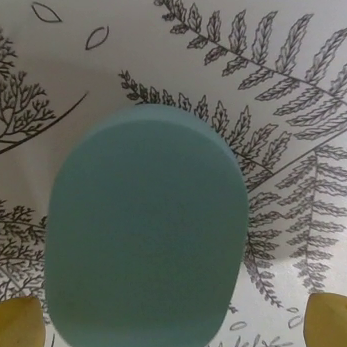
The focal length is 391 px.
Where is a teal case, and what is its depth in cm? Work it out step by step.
Location: (146, 235)
Opposite edges: (46, 227), (244, 248)
Size in pixels = √((244 − 46)² + (248 − 227)²) = 199 px
True size ≈ 3.9 cm
Distance from the camera = focal length × true size / size in pixels = 391 × 3.9 / 199 = 7.7 cm
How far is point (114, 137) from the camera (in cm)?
7.0
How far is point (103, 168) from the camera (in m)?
0.072
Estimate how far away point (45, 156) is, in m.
0.097
